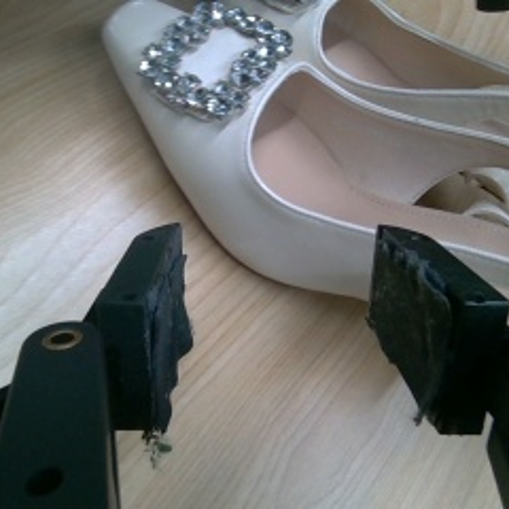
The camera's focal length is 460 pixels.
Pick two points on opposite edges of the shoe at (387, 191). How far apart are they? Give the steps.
True size ≈ 7.5 cm
Edge pixels: (339, 294), (422, 120)
Apparent size = √((422 − 339)² + (294 − 120)²) = 193 px
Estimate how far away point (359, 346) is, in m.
0.20
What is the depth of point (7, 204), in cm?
16.0
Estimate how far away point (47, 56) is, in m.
0.19
